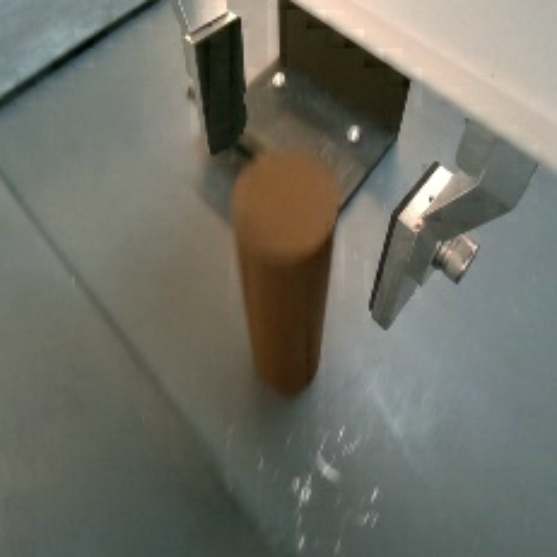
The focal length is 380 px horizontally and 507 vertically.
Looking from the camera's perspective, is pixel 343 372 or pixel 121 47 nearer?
pixel 343 372

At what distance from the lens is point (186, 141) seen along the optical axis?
0.299 metres

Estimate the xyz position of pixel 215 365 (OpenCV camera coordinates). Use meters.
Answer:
(-0.037, 0.038, 0.221)

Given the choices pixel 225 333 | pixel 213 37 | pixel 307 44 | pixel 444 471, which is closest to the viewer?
pixel 213 37

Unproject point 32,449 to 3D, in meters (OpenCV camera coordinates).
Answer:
(-0.118, 0.062, 0.180)

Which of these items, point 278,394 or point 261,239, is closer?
point 261,239

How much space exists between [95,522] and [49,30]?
32.6cm

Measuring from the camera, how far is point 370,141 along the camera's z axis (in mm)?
284

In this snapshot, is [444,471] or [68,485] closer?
[68,485]

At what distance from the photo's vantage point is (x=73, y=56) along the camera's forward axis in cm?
35.0

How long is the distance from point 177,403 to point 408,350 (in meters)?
0.136

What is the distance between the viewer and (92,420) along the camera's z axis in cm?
18.4

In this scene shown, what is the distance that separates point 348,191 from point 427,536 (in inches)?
6.51

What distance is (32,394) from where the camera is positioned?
192 millimetres

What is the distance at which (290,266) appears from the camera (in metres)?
0.132

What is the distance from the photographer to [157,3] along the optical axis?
0.385m

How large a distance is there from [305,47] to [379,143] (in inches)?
3.39

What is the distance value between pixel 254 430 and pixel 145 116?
219 millimetres

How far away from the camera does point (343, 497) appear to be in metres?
0.190

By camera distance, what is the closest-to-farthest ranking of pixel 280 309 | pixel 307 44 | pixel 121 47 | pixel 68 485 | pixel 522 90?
pixel 522 90 < pixel 280 309 < pixel 68 485 < pixel 307 44 < pixel 121 47

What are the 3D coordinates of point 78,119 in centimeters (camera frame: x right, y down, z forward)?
(-16.8, -10.0, 31.4)

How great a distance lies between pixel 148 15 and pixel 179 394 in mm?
305

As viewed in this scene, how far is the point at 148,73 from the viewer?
0.337m
